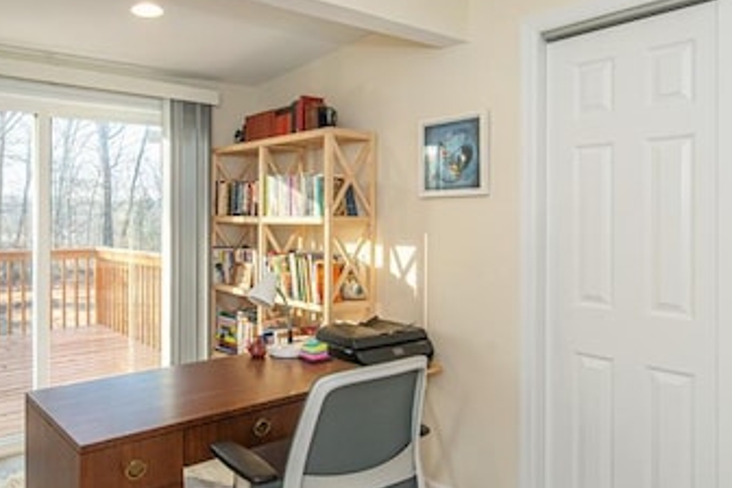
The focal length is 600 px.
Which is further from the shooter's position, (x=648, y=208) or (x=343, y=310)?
(x=343, y=310)

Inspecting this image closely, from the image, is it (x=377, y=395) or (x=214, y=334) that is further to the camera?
(x=214, y=334)

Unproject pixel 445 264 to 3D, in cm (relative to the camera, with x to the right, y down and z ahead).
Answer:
(36, 10, 282)

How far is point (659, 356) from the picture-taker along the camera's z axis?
7.30 feet

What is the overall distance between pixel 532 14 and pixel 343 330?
59.3 inches

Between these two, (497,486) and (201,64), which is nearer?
(497,486)

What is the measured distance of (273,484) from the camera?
190 cm

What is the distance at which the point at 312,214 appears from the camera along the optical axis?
316cm

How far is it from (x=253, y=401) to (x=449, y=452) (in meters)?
1.34

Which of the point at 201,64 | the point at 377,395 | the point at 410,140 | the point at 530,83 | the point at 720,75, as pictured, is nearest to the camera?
the point at 377,395

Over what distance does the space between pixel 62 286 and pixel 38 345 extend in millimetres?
373

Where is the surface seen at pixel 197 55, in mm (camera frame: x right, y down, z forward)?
(-979, -1076, 3382)

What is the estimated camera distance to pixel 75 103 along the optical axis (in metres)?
3.47

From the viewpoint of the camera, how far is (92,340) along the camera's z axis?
3681 mm

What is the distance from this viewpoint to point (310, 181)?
3.19 m

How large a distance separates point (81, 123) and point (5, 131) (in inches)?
16.9

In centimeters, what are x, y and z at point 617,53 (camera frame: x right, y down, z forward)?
(92, -70, 232)

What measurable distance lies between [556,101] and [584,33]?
0.87ft

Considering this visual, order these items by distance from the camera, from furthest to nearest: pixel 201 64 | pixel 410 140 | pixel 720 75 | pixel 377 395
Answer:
pixel 201 64 > pixel 410 140 > pixel 720 75 > pixel 377 395

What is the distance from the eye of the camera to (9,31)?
290cm

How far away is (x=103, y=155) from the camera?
363 cm

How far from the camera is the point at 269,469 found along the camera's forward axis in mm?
1535

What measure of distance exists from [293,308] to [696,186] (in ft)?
6.56
